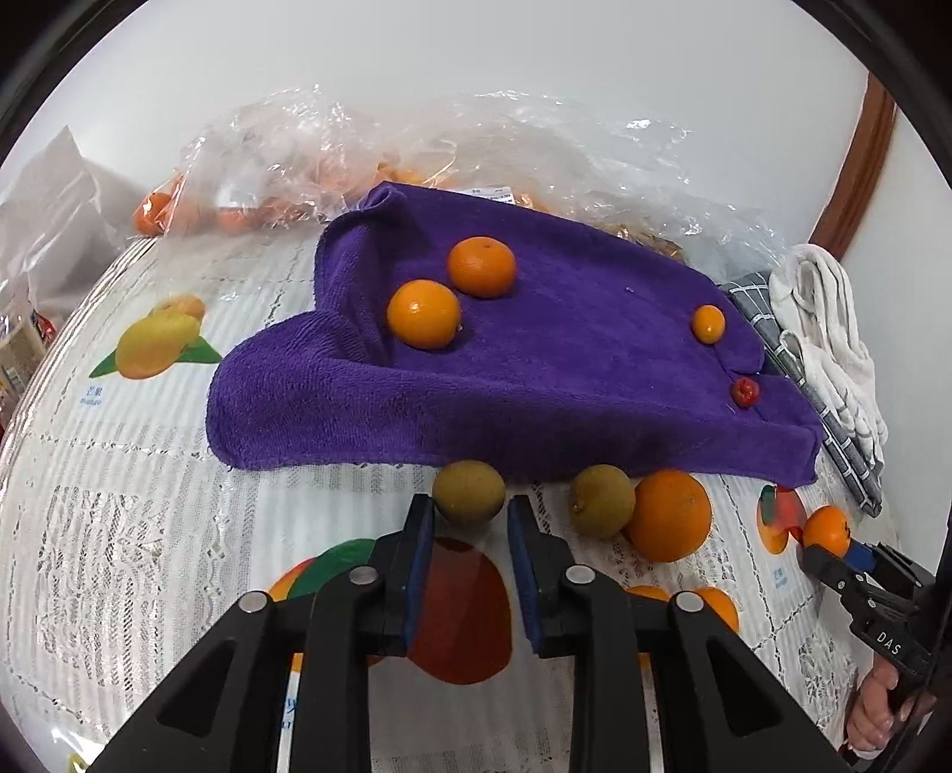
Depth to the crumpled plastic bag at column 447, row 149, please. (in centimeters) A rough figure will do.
25 cm
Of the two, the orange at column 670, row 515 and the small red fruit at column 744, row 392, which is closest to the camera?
The orange
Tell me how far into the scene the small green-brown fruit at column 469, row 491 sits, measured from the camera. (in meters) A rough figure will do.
0.12 m
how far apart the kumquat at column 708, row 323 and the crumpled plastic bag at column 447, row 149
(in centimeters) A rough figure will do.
26 cm
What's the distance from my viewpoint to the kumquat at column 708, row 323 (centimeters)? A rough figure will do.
25 cm
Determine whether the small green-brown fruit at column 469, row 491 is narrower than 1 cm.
No
